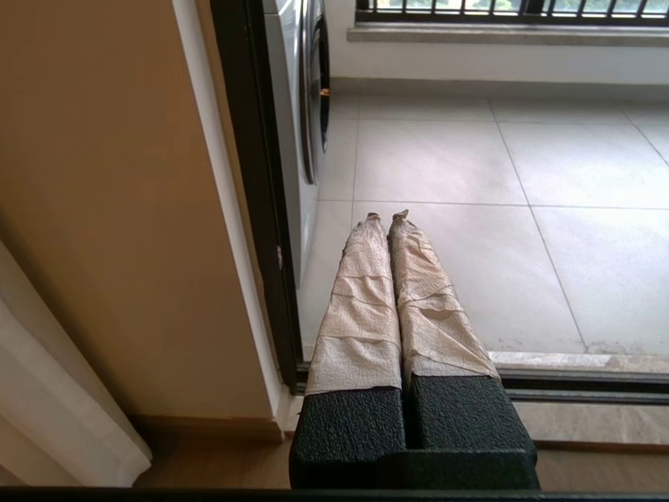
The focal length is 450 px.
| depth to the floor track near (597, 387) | 0.98 m |
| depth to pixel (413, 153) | 1.73 m |
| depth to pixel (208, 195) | 0.52 m |
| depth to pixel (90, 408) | 0.72 m |
